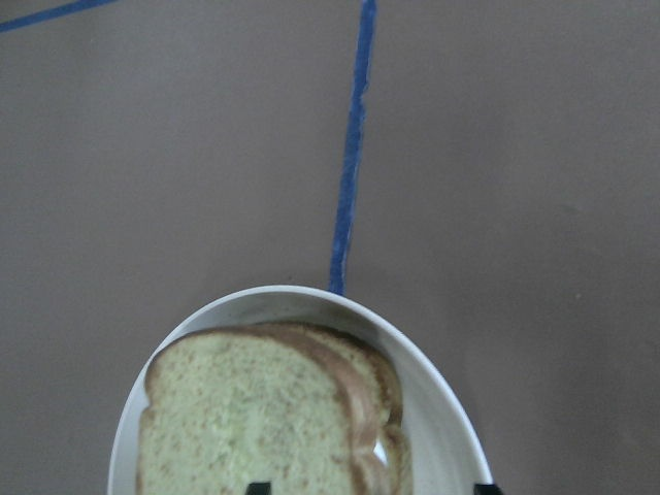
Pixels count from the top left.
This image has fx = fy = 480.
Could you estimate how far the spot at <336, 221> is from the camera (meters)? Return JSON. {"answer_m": 0.26}
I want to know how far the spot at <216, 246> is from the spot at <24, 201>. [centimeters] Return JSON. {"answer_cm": 20}
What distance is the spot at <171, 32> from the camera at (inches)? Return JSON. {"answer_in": 13}
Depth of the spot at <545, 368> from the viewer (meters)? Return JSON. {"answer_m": 0.20}
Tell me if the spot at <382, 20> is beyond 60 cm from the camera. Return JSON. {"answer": false}
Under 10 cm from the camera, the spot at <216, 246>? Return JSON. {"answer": false}
